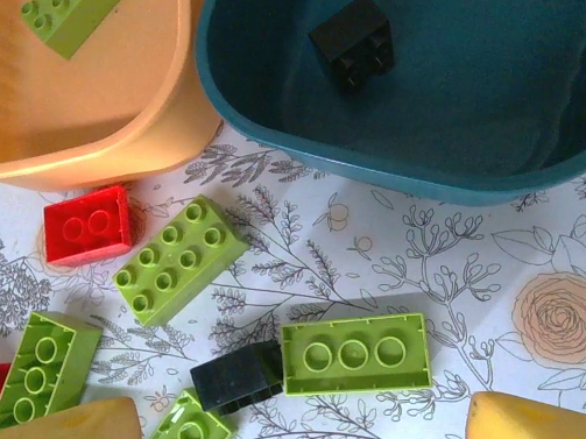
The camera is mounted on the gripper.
The teal container @ 506,94 is where the black brick @ 238,376 has to end up. Which way does it move, left or right?
right
To drag the teal container @ 506,94 across to the upturned lime brick @ 355,354, does it go up or down in the image?
down
To place the teal container @ 506,94 at the upturned lime brick @ 355,354, which direction across the image would it travel, left or right?
left
In the displayed image, does the teal container @ 506,94 lie down or up relative to the black brick @ 238,376?
up
Will moving the gripper forward by 4 centimeters overshoot the upturned lime brick @ 355,354 at the fingertips?
no
Moving the gripper 7 centimeters ahead, are its fingertips carried past the teal container @ 506,94?
no
